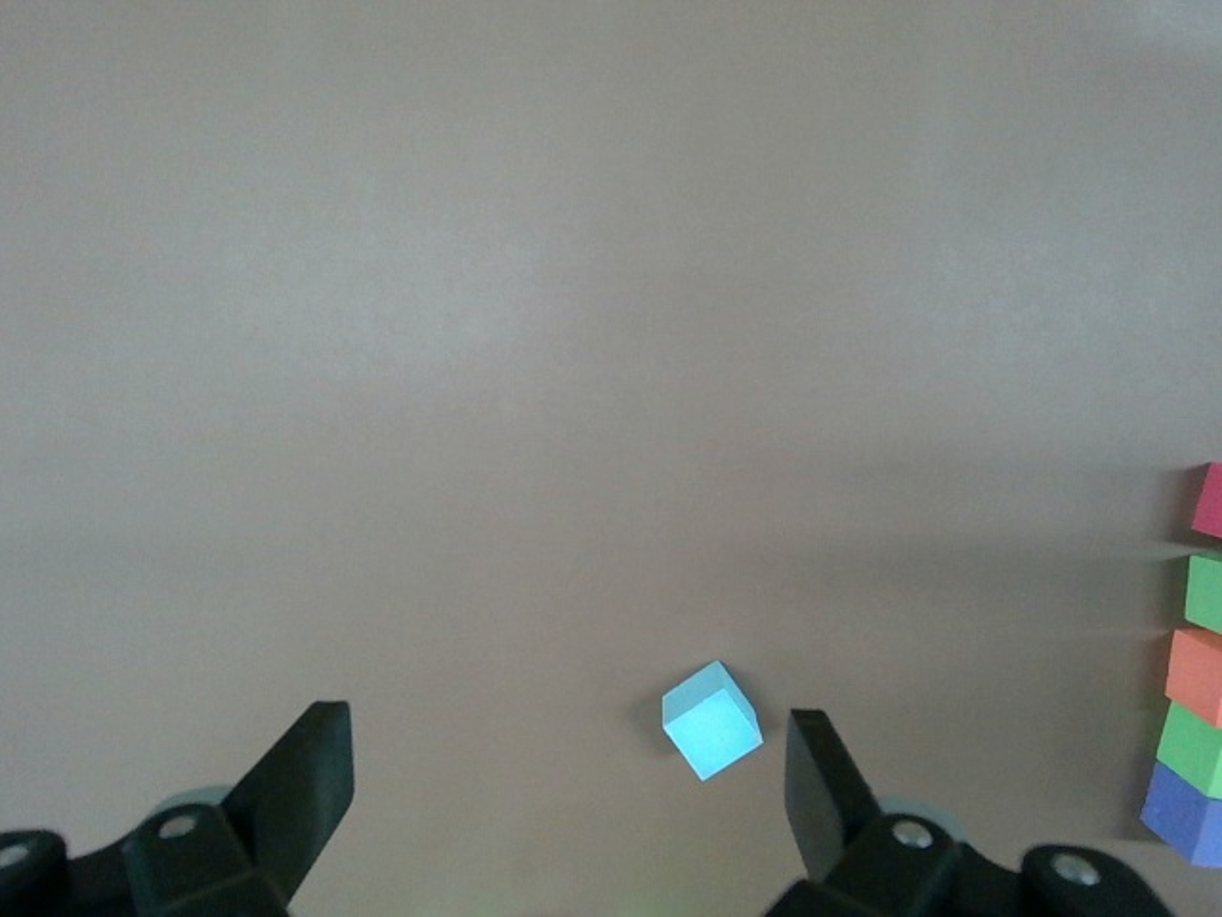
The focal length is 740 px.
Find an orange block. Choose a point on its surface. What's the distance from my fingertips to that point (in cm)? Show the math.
Where the fingertips would meet: pixel (570, 746), depth ≈ 16.4 cm
Orange block: pixel (1194, 677), depth ≈ 62.0 cm
Forward = object depth − fingertip depth = 62.0 − 16.4 = 45.6 cm
Right of the fingertips ≈ 49.9 cm
Down from the fingertips ≈ 11.6 cm
Total distance = √(forward² + right² + down²) = √(45.6² + 49.9² + 11.6²) = 68.6 cm
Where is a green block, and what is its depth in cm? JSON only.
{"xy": [1190, 746], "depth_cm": 62.3}
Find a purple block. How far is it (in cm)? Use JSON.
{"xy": [1177, 812], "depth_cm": 63.0}
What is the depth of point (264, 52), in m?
0.602
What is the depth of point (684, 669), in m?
0.662
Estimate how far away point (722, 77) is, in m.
0.591
